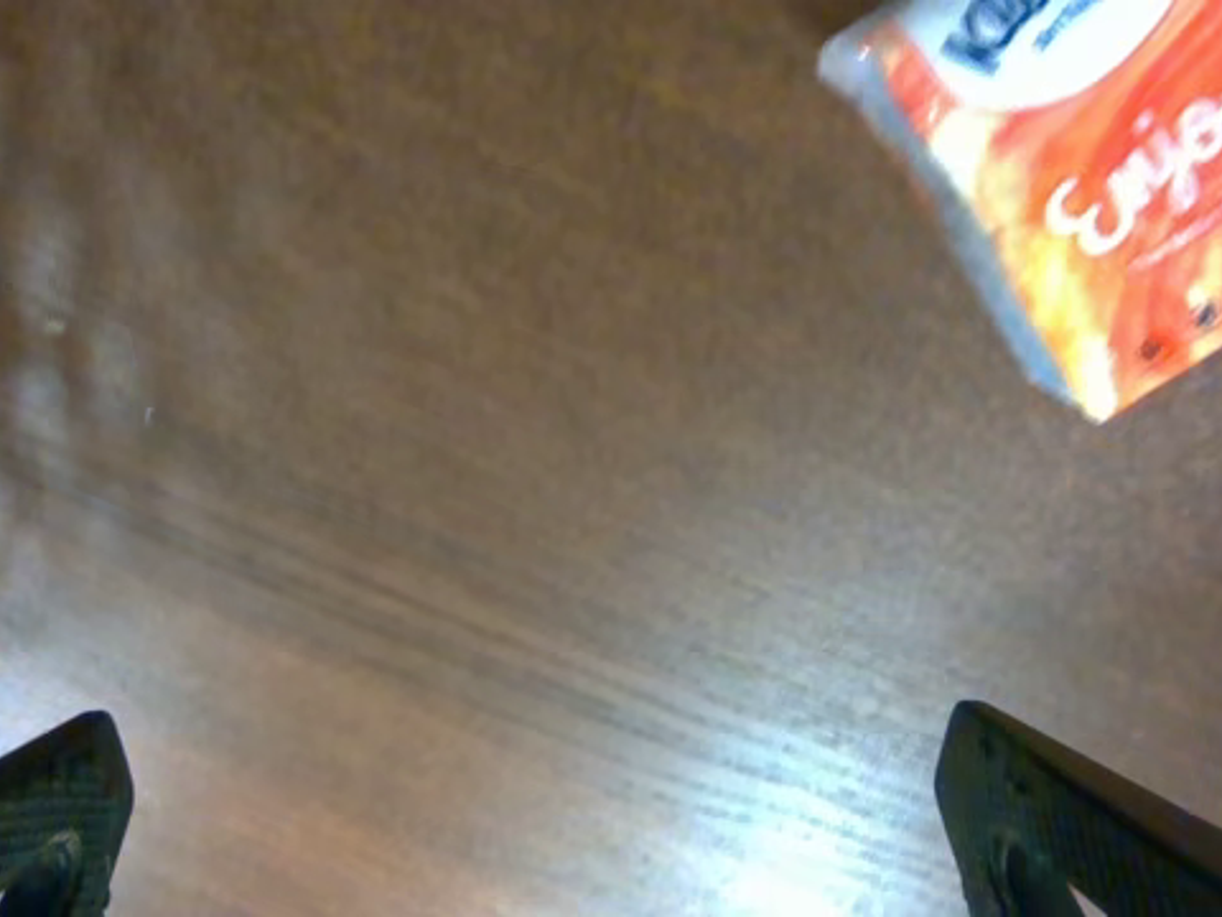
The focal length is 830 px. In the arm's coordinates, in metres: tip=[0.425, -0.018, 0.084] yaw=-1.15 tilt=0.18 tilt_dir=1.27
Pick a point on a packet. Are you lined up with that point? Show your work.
Packet: at (1116, 131)
Where the gripper would land: (594, 479)
Error right in the picture ≈ 0.075 m
Error up in the picture ≈ 0.069 m
Picture right, in the arm's axes = (cos(yaw), sin(yaw)) = (cos(-1.15), sin(-1.15)) = (0.408, -0.913)
Picture up, in the arm's axes = (-sin(yaw), cos(yaw)) = (0.913, 0.408)
Move = error right * picture right + error up * picture up = 0.075 * (0.408, -0.913) + 0.069 * (0.913, 0.408) = (0.094, -0.040) m
Target = tip + move = (0.425, -0.018) + (0.094, -0.040) = (0.519, -0.058) m
Distance to move = sqrt(0.094^2 + (-0.040)^2) = 0.102 m
Lined up (within 0.02 m)? 0.102 >= 0.02, so no
